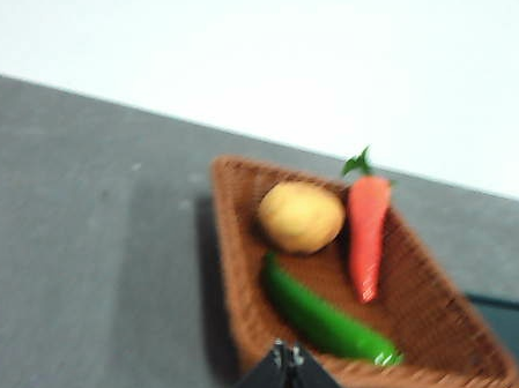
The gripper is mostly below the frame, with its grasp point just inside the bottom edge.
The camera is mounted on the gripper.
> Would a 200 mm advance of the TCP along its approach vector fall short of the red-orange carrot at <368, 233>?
yes
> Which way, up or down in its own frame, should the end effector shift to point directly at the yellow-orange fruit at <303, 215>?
down
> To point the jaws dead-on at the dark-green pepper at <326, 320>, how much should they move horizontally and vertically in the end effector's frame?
right: 2.6 cm, down: 10.1 cm
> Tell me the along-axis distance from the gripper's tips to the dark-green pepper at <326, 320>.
22.3 cm
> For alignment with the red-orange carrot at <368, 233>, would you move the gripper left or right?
right
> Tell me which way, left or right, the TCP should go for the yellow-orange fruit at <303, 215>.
right
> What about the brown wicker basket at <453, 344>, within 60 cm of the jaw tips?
yes
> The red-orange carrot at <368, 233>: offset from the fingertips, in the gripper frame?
right: 7.3 cm, down: 8.1 cm, forward: 35.7 cm
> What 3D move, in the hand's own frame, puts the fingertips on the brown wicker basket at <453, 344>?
right: 12.0 cm, down: 12.6 cm, forward: 23.3 cm
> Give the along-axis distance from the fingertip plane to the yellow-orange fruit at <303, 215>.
33.2 cm
